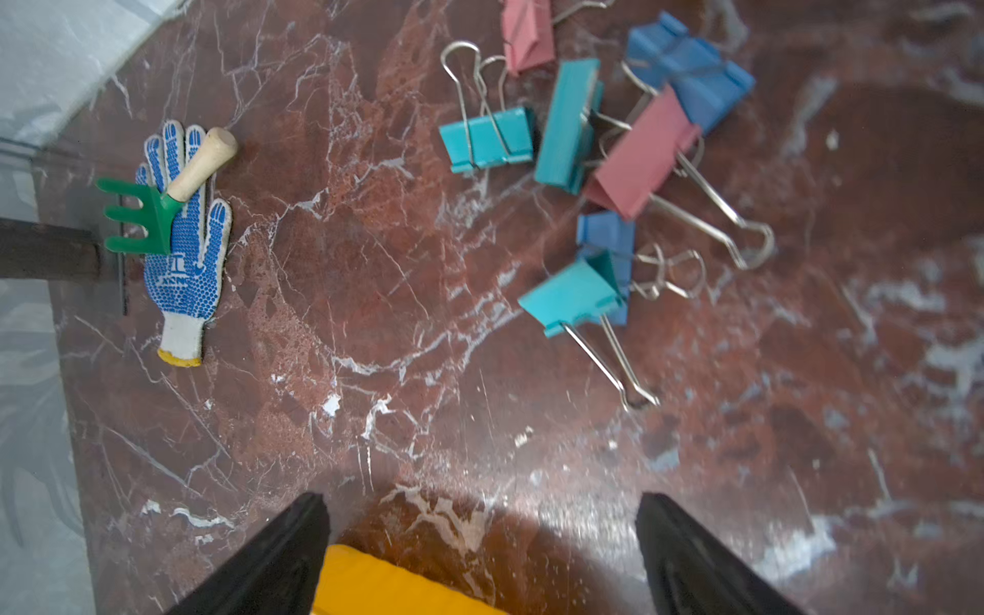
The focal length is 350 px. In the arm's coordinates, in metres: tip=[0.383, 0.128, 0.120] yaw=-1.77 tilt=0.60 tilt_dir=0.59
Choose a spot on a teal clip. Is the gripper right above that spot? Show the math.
Teal clip: pixel (573, 296)
Where the gripper would land: (569, 396)
Error right in the picture ≈ 0.007 m
Error up in the picture ≈ 0.052 m
Picture right, in the arm's axes = (cos(yaw), sin(yaw)) = (cos(-1.77), sin(-1.77)) = (-0.198, -0.980)
Picture up, in the arm's axes = (-sin(yaw), cos(yaw)) = (0.980, -0.198)
Move = error right × picture right + error up × picture up = 0.007 × (-0.198, -0.980) + 0.052 × (0.980, -0.198) = (0.050, -0.017) m
Target = tip + move = (0.383, 0.128) + (0.050, -0.017) = (0.433, 0.111) m
Length of the move = √(0.050² + (-0.017)²) = 0.053 m
Lined up (within 0.02 m)? 0.053 ≥ 0.02, so no
